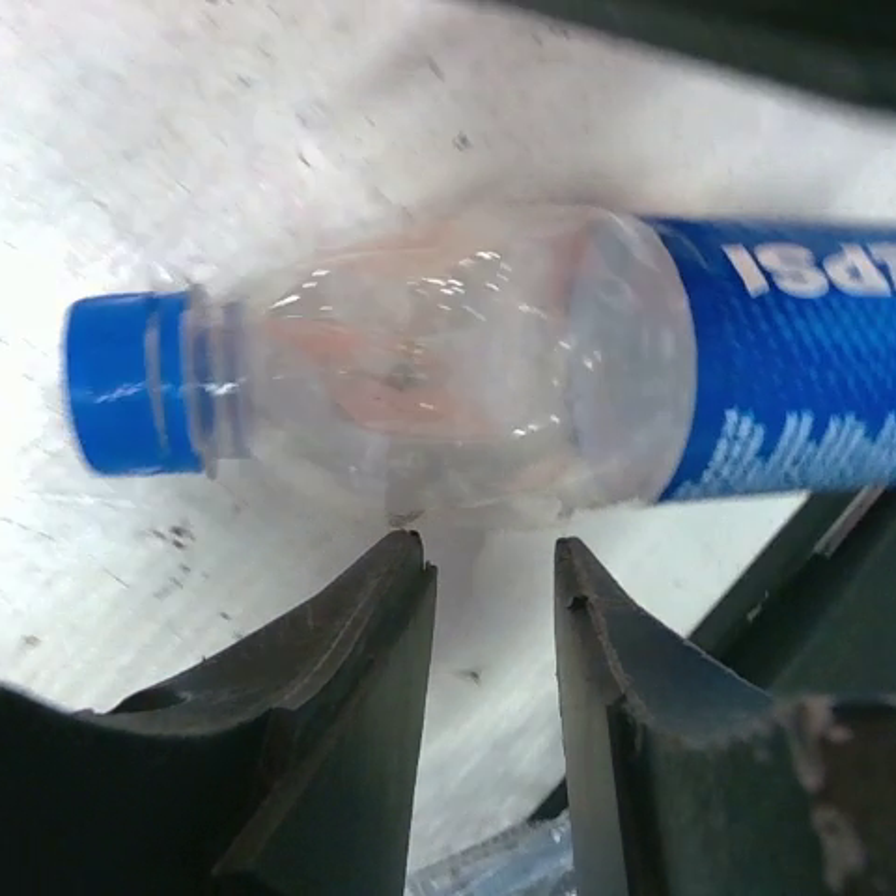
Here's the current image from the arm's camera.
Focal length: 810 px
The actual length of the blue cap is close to 31 millimeters.
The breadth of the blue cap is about 18 millimeters.
